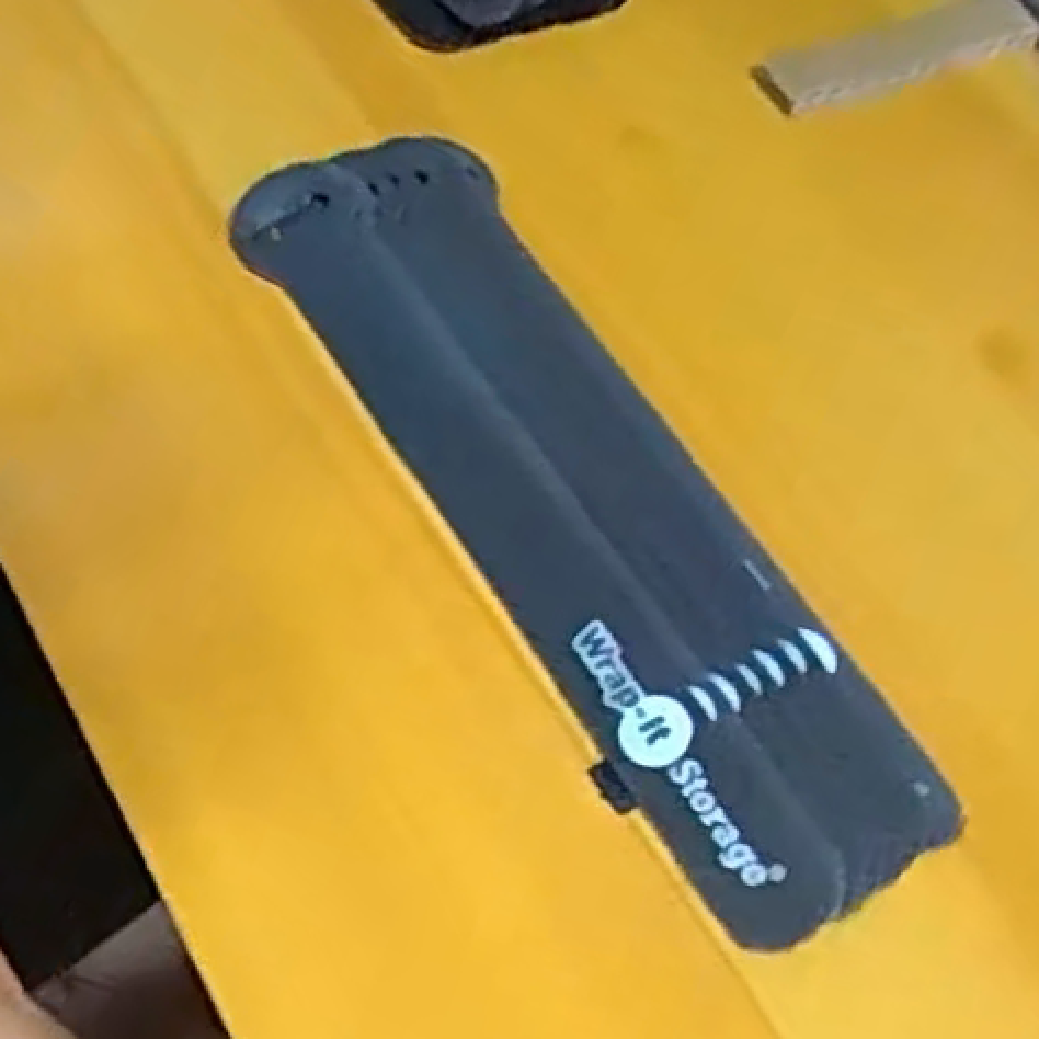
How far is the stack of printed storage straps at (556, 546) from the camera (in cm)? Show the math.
Edges: (306, 161), (862, 905)
Physical span ≈ 18.8 cm
Span in pixels = √((862 − 306)² + (905 − 161)²) = 929 px
Focal length ≈ 1430 px
Depth = focal length × physical span ÷ span in pixels = 1430 × 18.8 ÷ 929 = 28.9 cm
